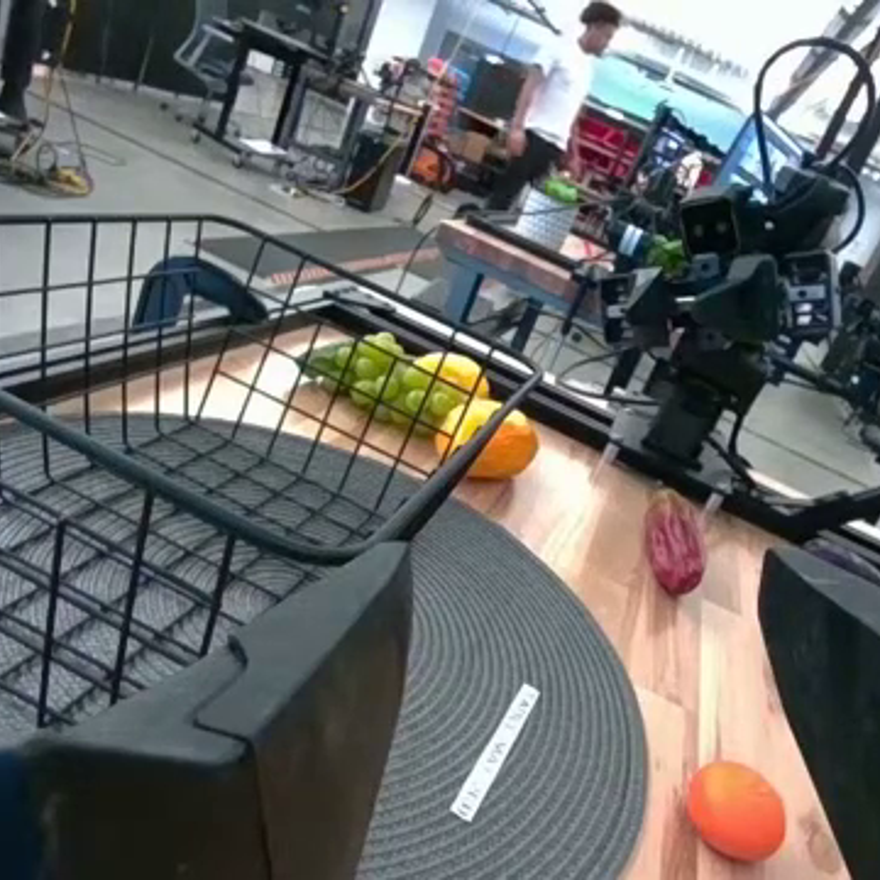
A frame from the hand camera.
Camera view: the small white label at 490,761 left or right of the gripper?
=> Left.
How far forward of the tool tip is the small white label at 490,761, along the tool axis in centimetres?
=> Approx. 17.1 cm.
